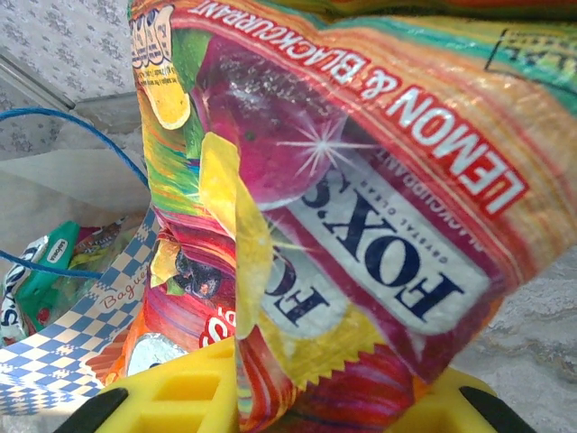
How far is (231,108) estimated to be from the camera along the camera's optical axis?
65 millimetres

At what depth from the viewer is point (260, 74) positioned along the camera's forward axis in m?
0.062

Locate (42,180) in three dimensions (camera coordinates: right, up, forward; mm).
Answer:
(-249, 36, 352)

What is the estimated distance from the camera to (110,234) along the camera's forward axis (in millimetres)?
378

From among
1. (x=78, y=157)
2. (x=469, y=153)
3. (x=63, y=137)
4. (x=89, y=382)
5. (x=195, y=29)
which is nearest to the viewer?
(x=469, y=153)

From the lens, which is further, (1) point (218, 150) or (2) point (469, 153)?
(1) point (218, 150)

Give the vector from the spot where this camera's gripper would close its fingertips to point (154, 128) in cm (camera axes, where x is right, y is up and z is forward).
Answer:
(-4.0, 6.1, 0.8)

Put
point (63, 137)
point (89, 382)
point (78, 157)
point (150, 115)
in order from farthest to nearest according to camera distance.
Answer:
point (63, 137) → point (78, 157) → point (89, 382) → point (150, 115)

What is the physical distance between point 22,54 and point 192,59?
34.00 inches

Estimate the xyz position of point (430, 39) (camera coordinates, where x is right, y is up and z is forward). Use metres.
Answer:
(0.022, 0.028, 0.055)

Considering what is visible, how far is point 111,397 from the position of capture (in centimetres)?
6.1

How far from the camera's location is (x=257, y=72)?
0.062m

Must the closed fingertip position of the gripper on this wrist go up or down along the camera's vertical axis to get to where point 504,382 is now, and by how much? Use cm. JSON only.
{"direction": "down", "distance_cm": 12.6}

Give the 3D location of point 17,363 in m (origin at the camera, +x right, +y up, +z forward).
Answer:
(-0.174, -0.093, 0.223)

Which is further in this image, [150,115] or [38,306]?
[38,306]

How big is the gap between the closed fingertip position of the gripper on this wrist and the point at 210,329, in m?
0.025

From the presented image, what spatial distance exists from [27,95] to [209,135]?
91.9 centimetres

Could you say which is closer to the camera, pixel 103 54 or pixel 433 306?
pixel 433 306

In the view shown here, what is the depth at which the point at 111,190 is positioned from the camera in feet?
1.271

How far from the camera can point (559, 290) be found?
13.92 inches

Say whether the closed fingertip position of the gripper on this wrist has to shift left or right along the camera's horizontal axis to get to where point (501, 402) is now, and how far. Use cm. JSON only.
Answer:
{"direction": "right", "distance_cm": 3.5}

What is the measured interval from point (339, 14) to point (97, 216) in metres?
0.456

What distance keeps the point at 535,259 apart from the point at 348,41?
4.5cm

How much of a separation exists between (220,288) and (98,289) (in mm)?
177

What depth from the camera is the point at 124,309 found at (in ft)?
0.835

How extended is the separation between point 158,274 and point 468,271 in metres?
0.095

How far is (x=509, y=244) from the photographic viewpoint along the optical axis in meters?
0.048
